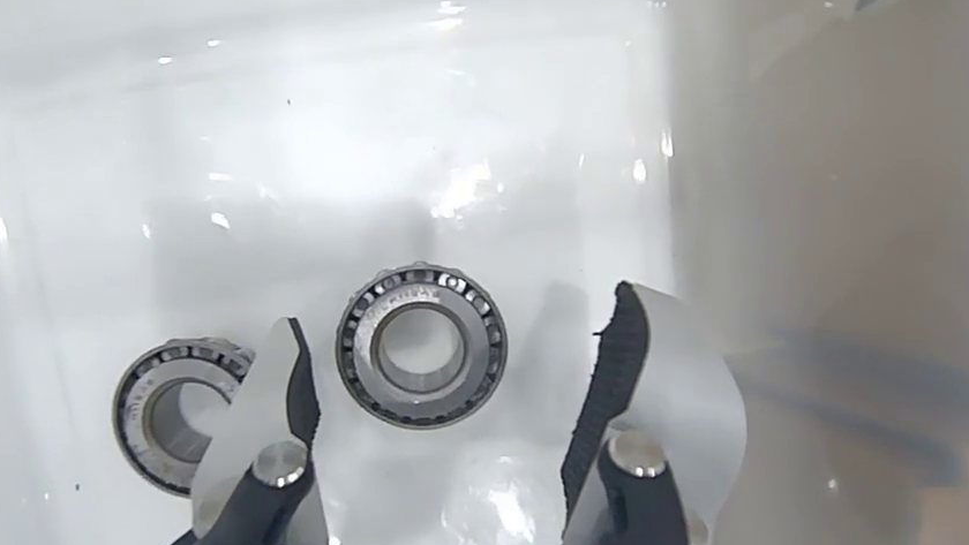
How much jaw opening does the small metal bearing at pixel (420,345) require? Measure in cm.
Just about 3.7 centimeters.
